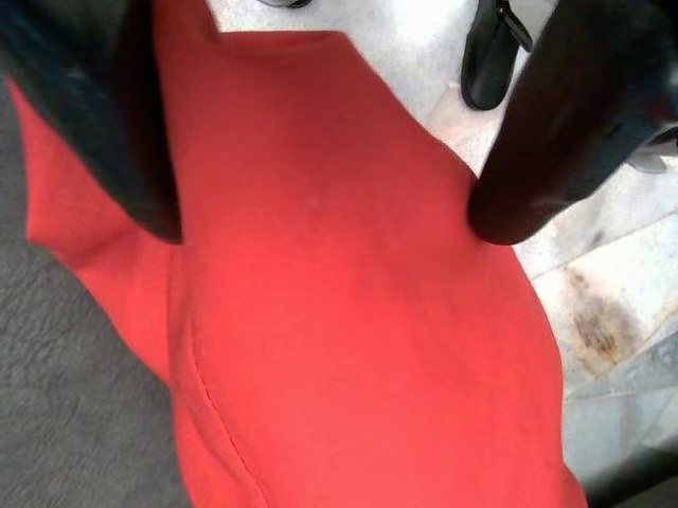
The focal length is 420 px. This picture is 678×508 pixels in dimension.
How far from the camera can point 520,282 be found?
112mm

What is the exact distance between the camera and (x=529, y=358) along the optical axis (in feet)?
0.348

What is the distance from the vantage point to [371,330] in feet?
0.251

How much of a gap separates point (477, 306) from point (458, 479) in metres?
0.036

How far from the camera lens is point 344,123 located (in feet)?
0.254

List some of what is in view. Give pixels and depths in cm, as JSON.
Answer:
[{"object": "red fabric", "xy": [350, 318], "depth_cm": 7.5}]

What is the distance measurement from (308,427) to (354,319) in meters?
0.020

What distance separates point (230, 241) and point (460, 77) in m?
0.623

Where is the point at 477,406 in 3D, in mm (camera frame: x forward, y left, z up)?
(90, -29, -33)

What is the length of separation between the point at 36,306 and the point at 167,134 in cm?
13.3

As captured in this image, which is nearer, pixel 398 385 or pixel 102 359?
pixel 398 385

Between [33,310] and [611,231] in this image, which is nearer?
[33,310]

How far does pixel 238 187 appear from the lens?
6.7 cm

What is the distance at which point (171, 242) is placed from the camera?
87 mm

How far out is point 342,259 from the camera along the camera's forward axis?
75mm

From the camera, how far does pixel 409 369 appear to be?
0.080m

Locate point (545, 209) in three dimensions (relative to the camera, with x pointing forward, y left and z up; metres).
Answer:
(0.078, -0.038, 0.008)

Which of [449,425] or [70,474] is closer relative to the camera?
[449,425]
